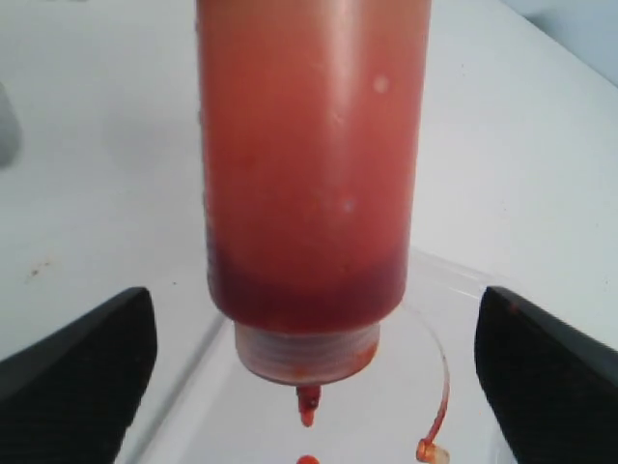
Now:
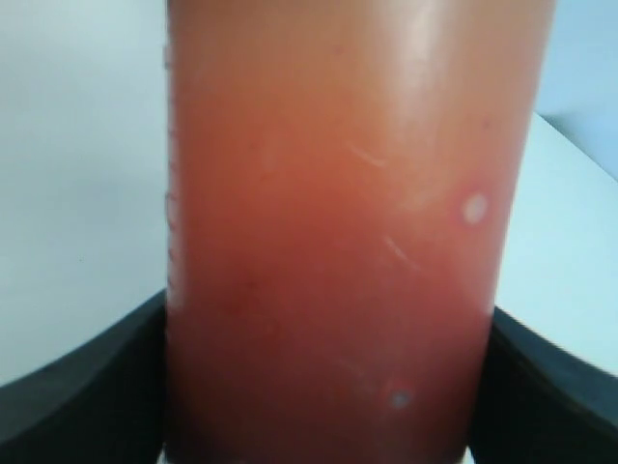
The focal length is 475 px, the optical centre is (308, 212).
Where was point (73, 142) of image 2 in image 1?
[102, 97]
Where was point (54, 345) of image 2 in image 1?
[125, 258]
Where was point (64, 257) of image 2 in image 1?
[117, 193]
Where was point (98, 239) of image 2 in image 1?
[140, 175]
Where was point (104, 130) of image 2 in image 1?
[125, 83]
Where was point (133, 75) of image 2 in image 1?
[140, 29]
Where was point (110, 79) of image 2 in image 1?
[121, 36]
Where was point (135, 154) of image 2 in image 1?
[156, 100]
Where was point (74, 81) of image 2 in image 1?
[90, 42]
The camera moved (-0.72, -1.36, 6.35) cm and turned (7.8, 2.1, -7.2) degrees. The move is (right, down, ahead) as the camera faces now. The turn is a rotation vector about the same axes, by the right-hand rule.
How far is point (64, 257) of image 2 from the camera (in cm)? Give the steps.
Match in image 1: (117, 193)
Lens distortion: small
Without the rotation = (117, 193) rotated by (-7.8, -2.1, 7.2) degrees = (96, 233)
Disparity in x = 96 − 64 = 32 px
Pixels from centre = 96 − 308 = -212 px
Depth = (focal length × move right − pixels from centre × move ahead) / disparity = (475 × (-0.72) − (-212) × 6.35) / 32 = (-342 − (-1346.2)) / 32 = 1004.2 / 32 = 31.4 cm
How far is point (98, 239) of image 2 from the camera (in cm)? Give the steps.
Match in image 1: (140, 175)
Lens distortion: small
Without the rotation = (140, 175) rotated by (-7.8, -2.1, 7.2) degrees = (123, 217)
Disparity in x = 123 − 98 = 25 px
Pixels from centre = 123 − 308 = -185 px
Depth = (focal length × move right − pixels from centre × move ahead) / disparity = (475 × (-0.72) − (-185) × 6.35) / 25 = (-342 − (-1174.75)) / 25 = 832.75 / 25 = 33.3 cm
